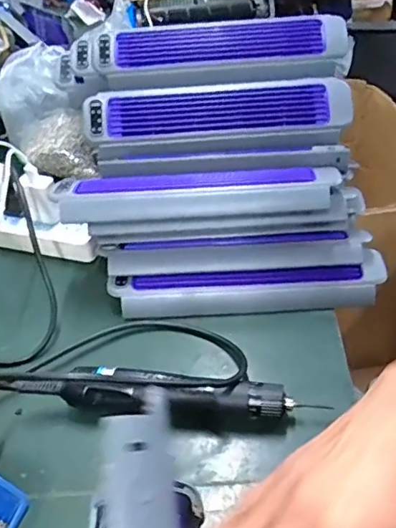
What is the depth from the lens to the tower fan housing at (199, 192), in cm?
58.7
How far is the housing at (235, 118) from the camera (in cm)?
63.5
